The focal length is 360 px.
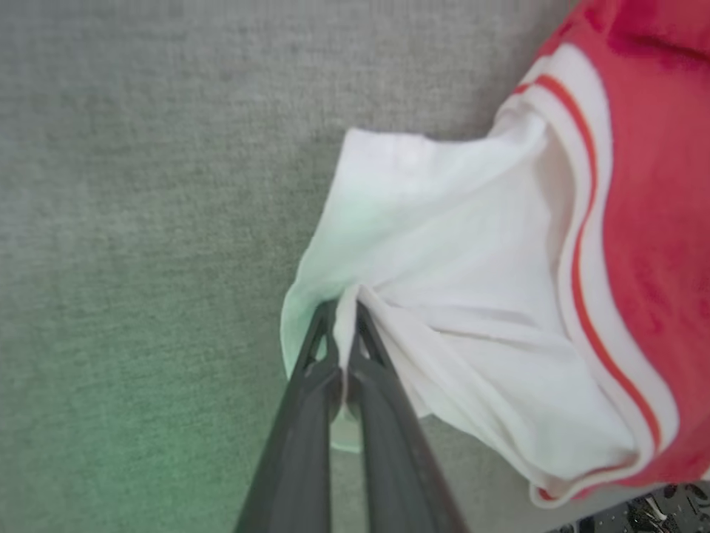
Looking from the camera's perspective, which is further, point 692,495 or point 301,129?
point 692,495

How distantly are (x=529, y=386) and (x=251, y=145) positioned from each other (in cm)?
10.9

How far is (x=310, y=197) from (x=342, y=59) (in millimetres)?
35

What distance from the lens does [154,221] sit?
84 mm

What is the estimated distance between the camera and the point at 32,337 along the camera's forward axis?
0.081 m

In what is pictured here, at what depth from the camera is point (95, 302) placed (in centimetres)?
8.3

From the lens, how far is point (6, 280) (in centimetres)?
7.8

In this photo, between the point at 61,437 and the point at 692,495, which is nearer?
the point at 61,437

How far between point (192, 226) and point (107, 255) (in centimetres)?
2.1

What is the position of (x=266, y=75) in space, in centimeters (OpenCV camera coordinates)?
(-2.1, -4.6, 8.5)

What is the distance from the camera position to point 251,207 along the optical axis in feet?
0.289

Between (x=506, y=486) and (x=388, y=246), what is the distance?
0.113 metres

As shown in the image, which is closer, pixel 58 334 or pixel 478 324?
pixel 58 334

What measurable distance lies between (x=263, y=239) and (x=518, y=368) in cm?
8.8

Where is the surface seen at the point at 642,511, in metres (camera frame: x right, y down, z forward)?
(0.399, 0.342, 0.497)

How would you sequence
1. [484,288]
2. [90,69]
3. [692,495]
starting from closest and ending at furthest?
1. [90,69]
2. [484,288]
3. [692,495]

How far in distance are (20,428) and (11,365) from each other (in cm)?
1.7

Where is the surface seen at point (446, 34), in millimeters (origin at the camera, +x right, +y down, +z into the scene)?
(24, -61, 93)

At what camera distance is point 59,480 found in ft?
0.288

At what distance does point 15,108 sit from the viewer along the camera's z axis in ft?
0.243

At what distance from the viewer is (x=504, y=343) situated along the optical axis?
0.384 feet

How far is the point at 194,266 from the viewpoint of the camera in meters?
0.087

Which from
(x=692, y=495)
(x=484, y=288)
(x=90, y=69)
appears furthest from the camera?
(x=692, y=495)
